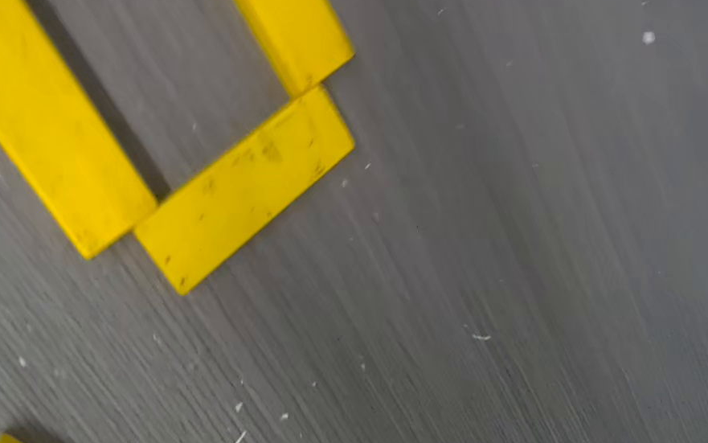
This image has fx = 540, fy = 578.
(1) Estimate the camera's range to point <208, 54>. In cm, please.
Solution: 20.7
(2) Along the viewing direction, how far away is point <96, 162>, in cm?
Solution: 17.7
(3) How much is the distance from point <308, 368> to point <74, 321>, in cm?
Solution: 9.4
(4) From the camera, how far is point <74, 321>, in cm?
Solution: 19.0
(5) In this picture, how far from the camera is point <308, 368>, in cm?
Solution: 23.4
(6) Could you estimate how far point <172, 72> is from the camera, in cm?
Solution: 20.1
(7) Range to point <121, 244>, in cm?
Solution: 19.6
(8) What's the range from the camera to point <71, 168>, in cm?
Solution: 17.4
